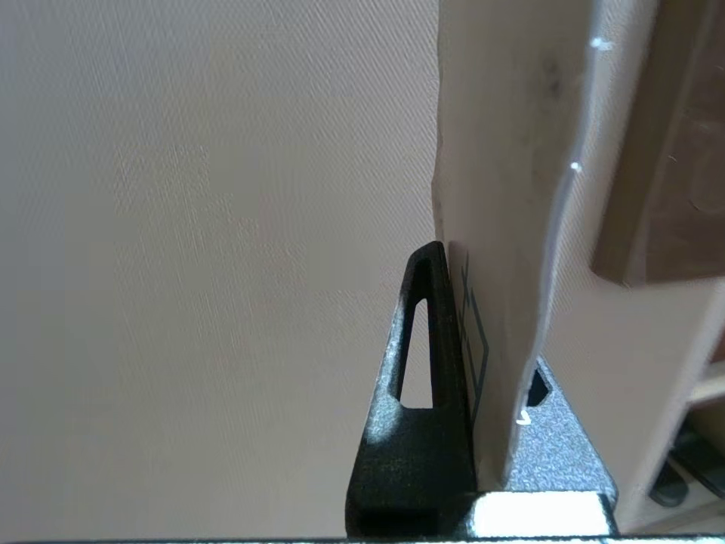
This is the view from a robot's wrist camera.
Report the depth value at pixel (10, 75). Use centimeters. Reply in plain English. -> That's 13 cm.
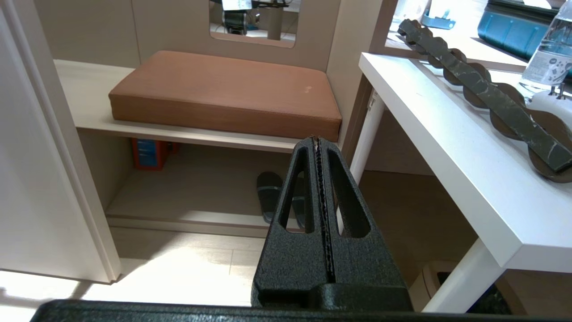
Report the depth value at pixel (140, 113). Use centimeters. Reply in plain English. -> That's 82 cm.
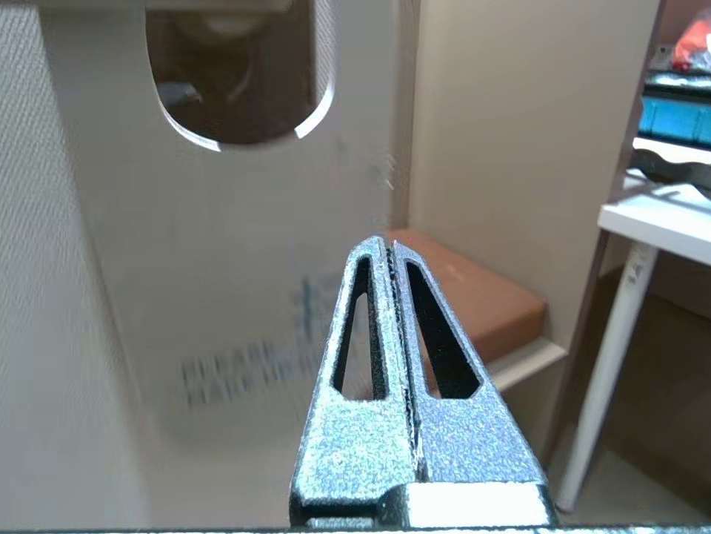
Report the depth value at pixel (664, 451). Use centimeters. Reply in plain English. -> That's 120 cm.
